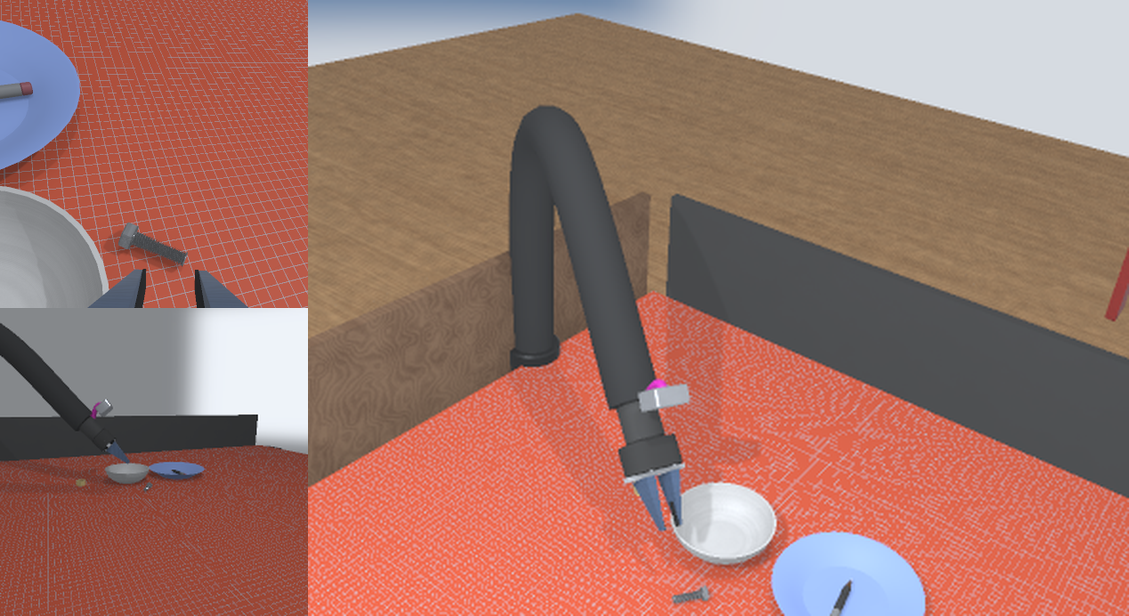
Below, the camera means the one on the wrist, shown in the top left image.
The bowl seen at (19, 264) is located 107 mm from the end effector's fingertips.
The bolt seen at (147, 244) is located 83 mm from the end effector's fingertips.
